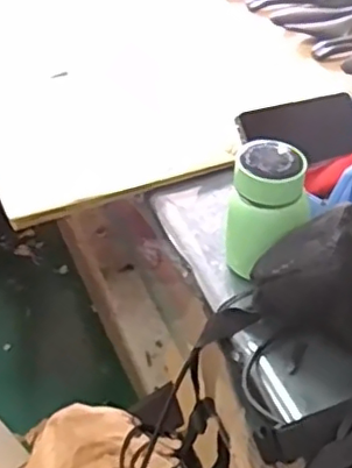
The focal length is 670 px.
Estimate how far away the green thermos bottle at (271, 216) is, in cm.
62.7
